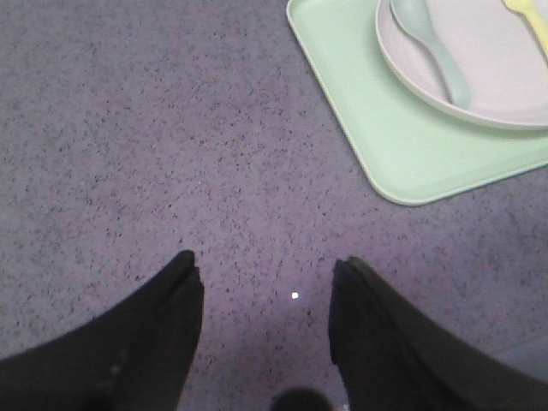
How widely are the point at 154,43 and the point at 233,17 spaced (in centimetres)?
8.6

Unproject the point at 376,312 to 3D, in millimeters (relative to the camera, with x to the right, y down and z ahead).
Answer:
(22, 27, 91)

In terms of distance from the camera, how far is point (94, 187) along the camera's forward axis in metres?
0.349

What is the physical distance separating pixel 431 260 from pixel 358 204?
0.068 metres

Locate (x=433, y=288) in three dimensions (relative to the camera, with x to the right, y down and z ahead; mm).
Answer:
(114, 73, 302)

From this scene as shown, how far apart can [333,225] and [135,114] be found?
206 mm

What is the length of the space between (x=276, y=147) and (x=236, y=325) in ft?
0.495

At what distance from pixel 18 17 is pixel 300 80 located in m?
0.315

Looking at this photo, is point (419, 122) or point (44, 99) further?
point (44, 99)

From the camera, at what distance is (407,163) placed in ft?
1.151

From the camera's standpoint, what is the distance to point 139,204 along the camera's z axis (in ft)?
1.117

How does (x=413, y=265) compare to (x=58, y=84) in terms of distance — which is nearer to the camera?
(x=413, y=265)

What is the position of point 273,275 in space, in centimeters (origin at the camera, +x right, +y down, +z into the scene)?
(-0.1, 6.5, 31.0)

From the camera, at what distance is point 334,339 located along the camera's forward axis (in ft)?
0.395

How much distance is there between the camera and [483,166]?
34.6 cm

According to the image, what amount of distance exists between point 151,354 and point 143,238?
0.849 feet

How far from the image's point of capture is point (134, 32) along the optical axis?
17.19 inches

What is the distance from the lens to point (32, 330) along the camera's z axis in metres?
0.296

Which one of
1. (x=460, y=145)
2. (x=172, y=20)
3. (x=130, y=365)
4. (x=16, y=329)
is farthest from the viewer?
(x=172, y=20)

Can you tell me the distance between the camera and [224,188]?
0.345 metres

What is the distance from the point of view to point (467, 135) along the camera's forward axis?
36.1cm

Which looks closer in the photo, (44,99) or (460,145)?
(460,145)

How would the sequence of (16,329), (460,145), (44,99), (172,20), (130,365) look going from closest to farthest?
(130,365) → (16,329) → (460,145) → (44,99) → (172,20)
